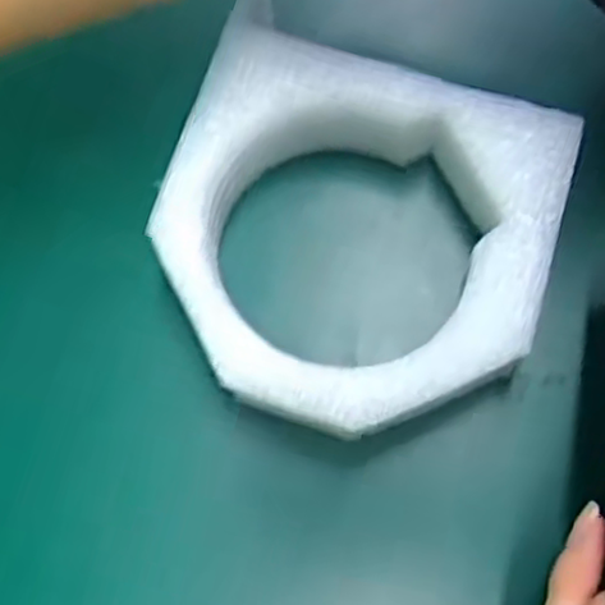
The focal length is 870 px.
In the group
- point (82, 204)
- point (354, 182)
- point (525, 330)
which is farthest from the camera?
point (82, 204)

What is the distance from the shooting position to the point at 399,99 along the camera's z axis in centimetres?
28.0

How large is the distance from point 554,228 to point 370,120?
0.071 m

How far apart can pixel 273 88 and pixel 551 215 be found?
0.320 ft

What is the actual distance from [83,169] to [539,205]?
0.586ft

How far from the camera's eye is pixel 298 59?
0.282 meters

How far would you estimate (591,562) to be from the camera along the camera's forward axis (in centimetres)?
21.4

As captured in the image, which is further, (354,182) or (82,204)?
(82,204)

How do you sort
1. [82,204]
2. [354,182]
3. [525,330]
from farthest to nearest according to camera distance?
[82,204], [354,182], [525,330]

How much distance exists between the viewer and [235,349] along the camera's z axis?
25.9cm

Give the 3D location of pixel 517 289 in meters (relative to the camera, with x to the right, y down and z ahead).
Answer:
(0.065, -0.004, 0.260)

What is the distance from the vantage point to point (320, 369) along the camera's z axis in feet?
0.856

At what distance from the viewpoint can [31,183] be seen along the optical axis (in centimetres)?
34.4

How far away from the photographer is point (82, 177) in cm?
34.5

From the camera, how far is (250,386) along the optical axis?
0.840 ft

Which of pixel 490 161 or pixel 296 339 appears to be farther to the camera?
pixel 296 339

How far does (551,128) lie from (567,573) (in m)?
0.136

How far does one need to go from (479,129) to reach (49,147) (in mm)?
166

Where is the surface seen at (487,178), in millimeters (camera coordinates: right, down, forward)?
(59, -39, 271)

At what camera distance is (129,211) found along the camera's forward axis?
356 mm

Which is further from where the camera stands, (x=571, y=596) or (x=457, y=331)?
(x=457, y=331)

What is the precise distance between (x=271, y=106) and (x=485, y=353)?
0.341ft

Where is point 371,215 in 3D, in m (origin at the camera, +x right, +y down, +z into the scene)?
(0.025, -0.032, 0.316)
